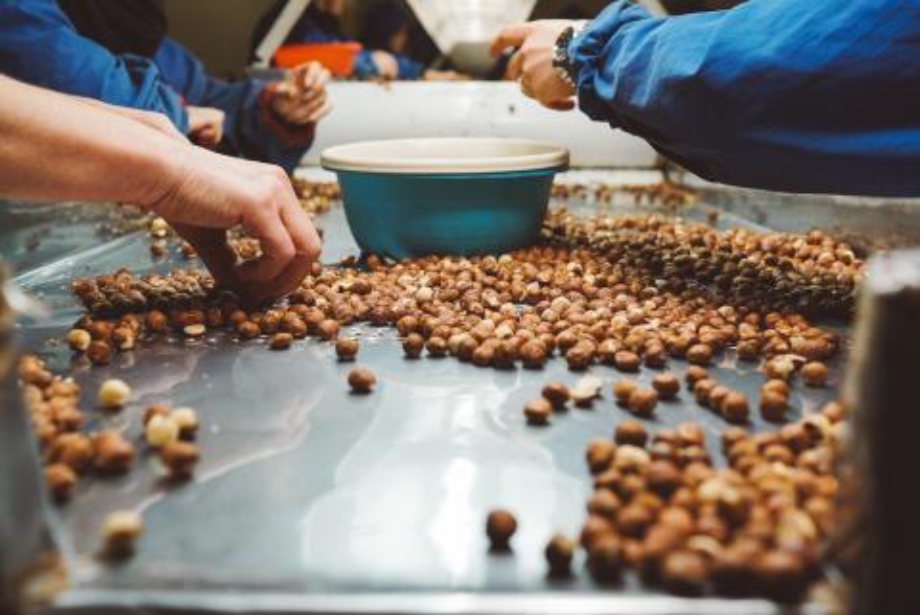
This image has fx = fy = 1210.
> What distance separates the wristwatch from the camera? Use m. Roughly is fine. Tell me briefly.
That's 1.3 m.
